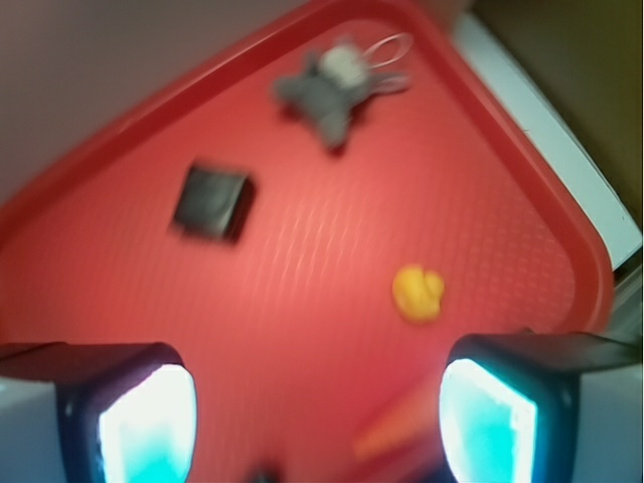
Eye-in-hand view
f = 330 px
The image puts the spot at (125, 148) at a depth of twenty-five centimetres.
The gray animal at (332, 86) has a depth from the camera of twenty-two centimetres.
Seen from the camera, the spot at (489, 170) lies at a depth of twenty-two centimetres.
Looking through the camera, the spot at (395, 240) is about twenty-two centimetres away.
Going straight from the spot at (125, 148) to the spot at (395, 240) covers twenty-one centimetres.
